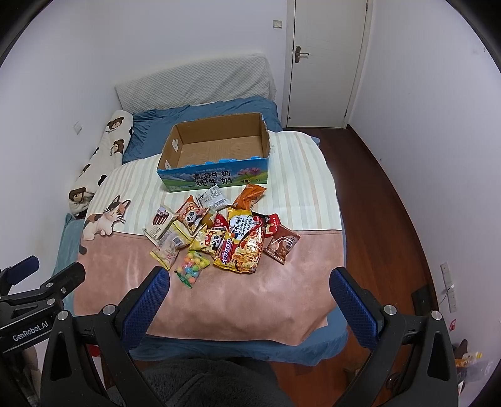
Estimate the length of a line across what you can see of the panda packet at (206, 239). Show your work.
Real size ≈ 6.5 cm
Opposite edges: (202, 251), (211, 229)
Size in the image = √((211 − 202)² + (251 − 229)²) = 24 px
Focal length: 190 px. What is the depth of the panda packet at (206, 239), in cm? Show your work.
Distance = focal length × real size ÷ size in the image = 190 × 6.5 ÷ 24 = 51.5 cm
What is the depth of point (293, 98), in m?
1.768
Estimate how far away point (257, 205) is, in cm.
54.7
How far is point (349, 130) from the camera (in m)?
2.089
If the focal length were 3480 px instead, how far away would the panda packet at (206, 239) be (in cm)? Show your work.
Distance = focal length × real size ÷ size in the image = 3480 × 6.5 ÷ 24 = 942.5 cm
